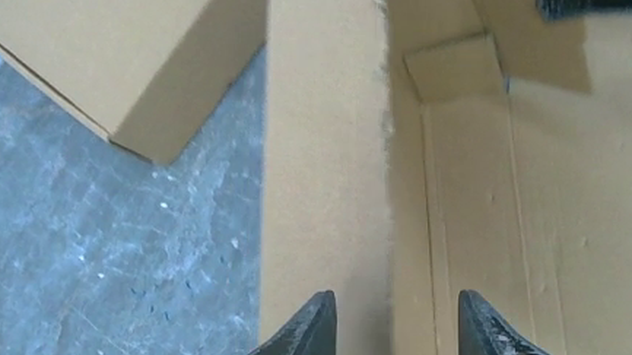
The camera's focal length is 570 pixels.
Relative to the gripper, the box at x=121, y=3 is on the left.
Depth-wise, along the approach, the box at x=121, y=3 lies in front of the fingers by 29.0 centimeters.
